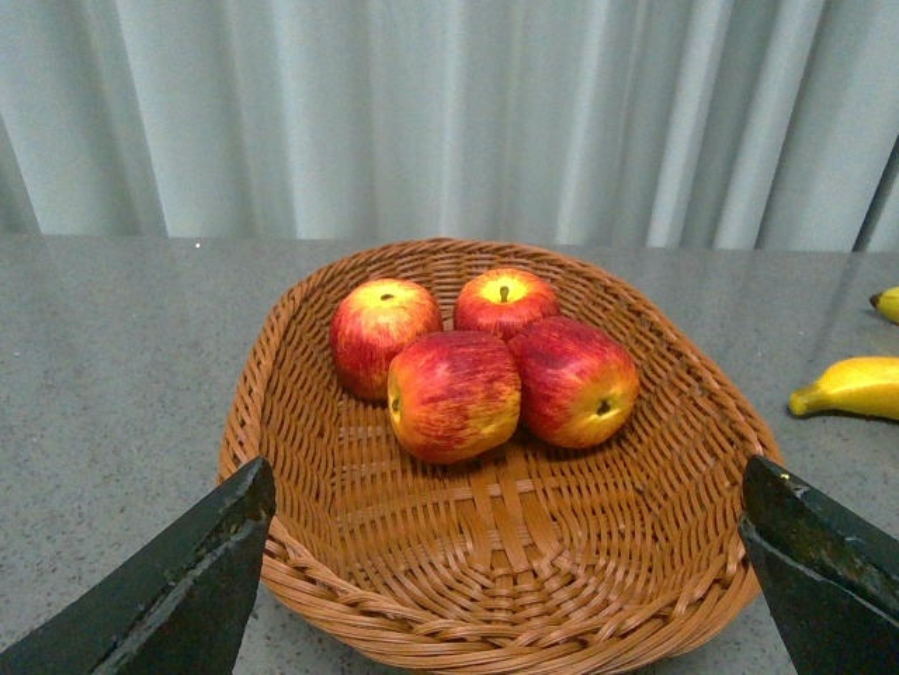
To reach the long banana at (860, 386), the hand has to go right.
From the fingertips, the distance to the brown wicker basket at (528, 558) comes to 7 inches.
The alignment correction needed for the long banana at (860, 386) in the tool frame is 10 inches right and 5 inches down.
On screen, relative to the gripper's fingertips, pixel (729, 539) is lower.
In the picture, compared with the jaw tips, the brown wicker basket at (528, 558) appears lower.
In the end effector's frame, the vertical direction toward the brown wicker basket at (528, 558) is down.
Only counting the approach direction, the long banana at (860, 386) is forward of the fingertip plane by 9 inches.
